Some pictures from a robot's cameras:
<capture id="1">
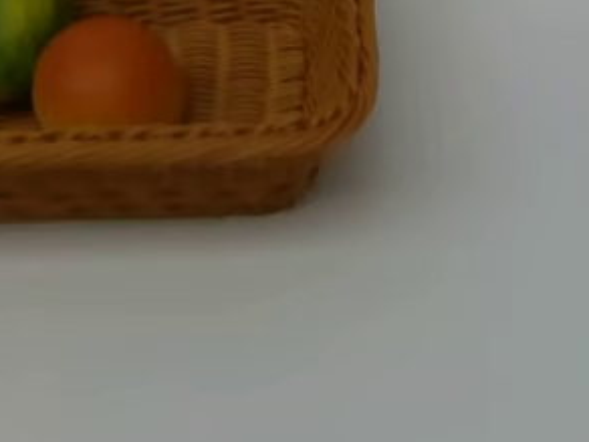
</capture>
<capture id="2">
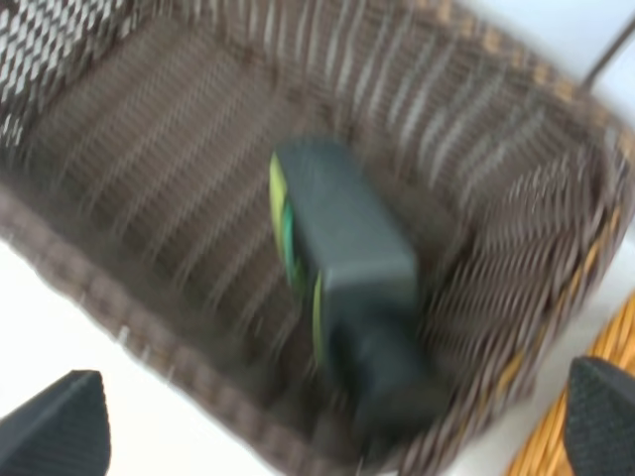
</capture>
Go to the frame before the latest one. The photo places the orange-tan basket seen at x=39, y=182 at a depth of 0.510 m.
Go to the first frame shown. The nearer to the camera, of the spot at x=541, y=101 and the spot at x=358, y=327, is the spot at x=358, y=327.
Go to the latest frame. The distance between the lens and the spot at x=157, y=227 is 0.337 m.
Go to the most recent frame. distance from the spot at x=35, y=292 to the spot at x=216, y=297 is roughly 0.093 m
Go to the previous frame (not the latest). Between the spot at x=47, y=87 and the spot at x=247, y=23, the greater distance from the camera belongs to the spot at x=247, y=23.
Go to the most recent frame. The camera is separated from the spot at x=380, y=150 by 0.355 m.
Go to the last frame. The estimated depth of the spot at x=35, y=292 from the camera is 0.314 m.
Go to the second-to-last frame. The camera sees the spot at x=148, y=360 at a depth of 0.487 m.
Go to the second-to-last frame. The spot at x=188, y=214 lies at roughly 0.543 m from the camera.
